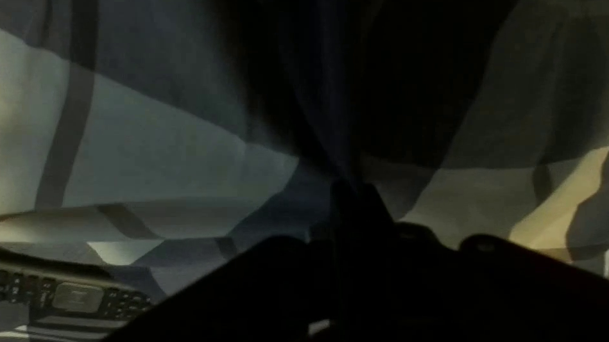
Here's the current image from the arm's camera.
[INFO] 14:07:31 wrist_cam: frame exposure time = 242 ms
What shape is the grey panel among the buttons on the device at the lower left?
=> A rounded rectangle
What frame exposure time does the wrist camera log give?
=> 242 ms
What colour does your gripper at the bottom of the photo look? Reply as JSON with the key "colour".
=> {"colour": "black"}
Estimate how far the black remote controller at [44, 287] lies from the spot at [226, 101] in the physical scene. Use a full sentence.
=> A straight line from the spot at [226, 101] to the black remote controller at [44, 287] would be 9.9 in long.
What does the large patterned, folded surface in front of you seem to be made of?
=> Fabric
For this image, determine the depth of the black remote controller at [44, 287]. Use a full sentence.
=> Seen from the camera, the black remote controller at [44, 287] lies at a depth of 13.2 in.
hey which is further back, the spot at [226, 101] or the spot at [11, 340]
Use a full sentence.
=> Of the spot at [226, 101] and the spot at [11, 340], the more remote from the camera is the spot at [11, 340].
